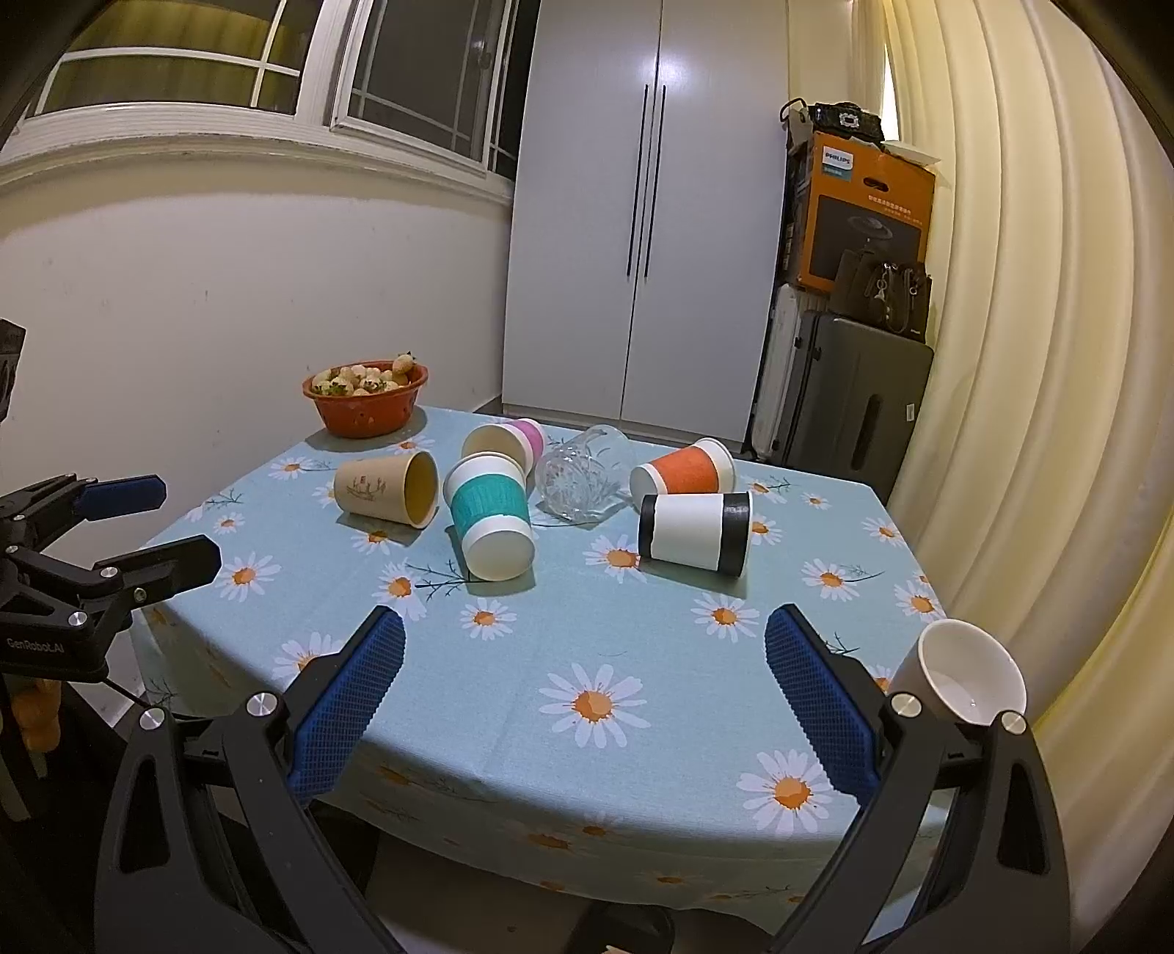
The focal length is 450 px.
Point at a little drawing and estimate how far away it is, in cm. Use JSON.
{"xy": [365, 487], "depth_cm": 37.0}
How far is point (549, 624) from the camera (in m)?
0.312
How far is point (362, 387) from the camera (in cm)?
55.2
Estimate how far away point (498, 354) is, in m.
1.804
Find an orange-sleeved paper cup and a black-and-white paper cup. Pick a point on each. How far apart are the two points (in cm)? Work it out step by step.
Orange-sleeved paper cup: at (683, 470), depth ≈ 43.0 cm
Black-and-white paper cup: at (695, 530), depth ≈ 35.0 cm
Gap across the image ≈ 5.1 cm
Depth gap = 43.0 − 35.0 = 8.0 cm
Straight-line distance = √(gap across the image² + depth gap²) = √(5.1² + 8.0²) = 9.5 cm
